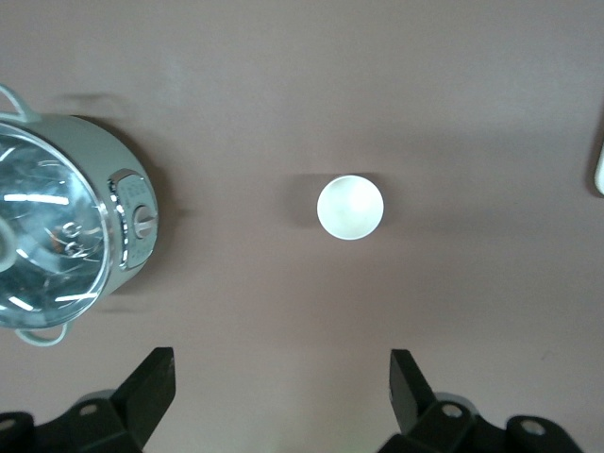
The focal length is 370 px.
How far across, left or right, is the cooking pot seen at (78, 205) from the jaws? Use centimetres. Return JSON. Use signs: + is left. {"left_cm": 27.5}
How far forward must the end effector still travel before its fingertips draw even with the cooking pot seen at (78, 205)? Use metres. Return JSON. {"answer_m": 0.300}
